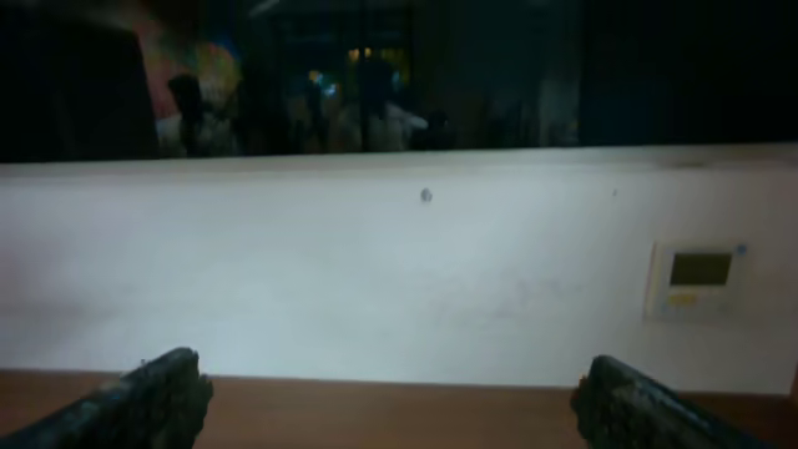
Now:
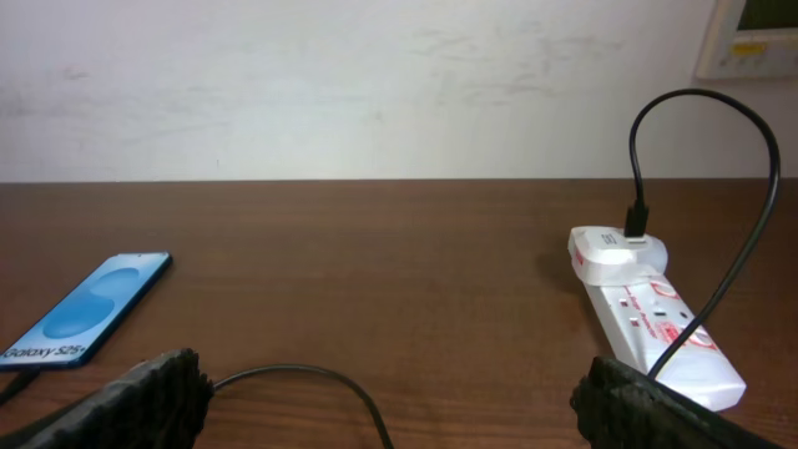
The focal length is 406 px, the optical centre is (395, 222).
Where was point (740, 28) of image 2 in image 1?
[671, 283]
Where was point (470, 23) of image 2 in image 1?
[456, 266]
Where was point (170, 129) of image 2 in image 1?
[192, 328]
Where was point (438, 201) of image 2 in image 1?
[428, 416]
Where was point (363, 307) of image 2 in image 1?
out of view
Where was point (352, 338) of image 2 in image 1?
out of view
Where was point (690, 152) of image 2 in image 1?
[649, 371]
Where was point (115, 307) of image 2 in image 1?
out of view
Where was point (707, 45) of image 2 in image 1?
[648, 293]
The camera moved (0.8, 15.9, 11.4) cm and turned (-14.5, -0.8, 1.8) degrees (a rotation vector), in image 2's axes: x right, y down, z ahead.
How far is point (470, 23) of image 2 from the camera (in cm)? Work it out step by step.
In image 1: (456, 266)
Lens distortion: small
Corrected for the turn = (456, 266) rotated by (14.5, 0.8, -1.8) degrees = (462, 161)
Shift in y = 161 − 23 = 138 px
Pixels from centre = 161 − 222 = -61 px
Depth = (focal length × move down − pixels from centre × move ahead) ÷ shift = (406 × 15.9 − (-61) × 11.4) ÷ 138 = (6455.4 − (-695.4)) ÷ 138 = 7150.8 ÷ 138 = 51.8 cm
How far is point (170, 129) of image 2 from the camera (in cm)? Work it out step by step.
In image 1: (192, 328)
Lens distortion: small
Corrected for the turn = (192, 328) rotated by (14.5, 0.8, -1.8) degrees = (208, 229)
Shift in y = 229 − 129 = 100 px
Pixels from centre = 229 − 222 = 7 px
Depth = (focal length × move down − pixels from centre × move ahead) ÷ shift = (406 × 15.9 − 7 × 11.4) ÷ 100 = (6455.4 − 79.8) ÷ 100 = 6375.6 ÷ 100 = 63.8 cm
